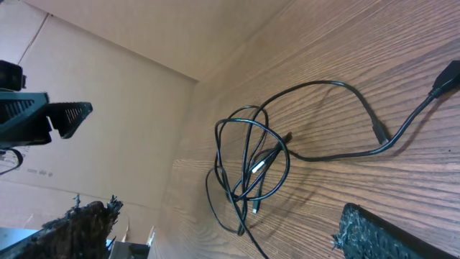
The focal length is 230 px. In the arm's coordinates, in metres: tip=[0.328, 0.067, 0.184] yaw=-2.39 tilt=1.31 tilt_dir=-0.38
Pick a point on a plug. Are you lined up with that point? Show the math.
Plug: pixel (448, 79)
Spot straight below the gripper: (447, 257)
Offset right in the image: about 0.067 m
Offset up in the image: about 0.133 m
Image right, in the arm's axes = (cos(yaw), sin(yaw)) = (cos(-2.39), sin(-2.39)) = (-0.731, -0.683)
Image up, in the arm's axes = (-sin(yaw), cos(yaw)) = (0.683, -0.731)
Move = offset right * image right + offset up * image up = 0.067 * (-0.731, -0.683) + 0.133 * (0.683, -0.731) = (0.042, -0.143) m
Target = tip + move = (0.328, 0.067) + (0.042, -0.143) = (0.370, -0.076) m
Distance to move = sqrt(0.042^2 + (-0.143)^2) = 0.149 m
Lined up (within 0.02 m)? 0.149 >= 0.02, so no
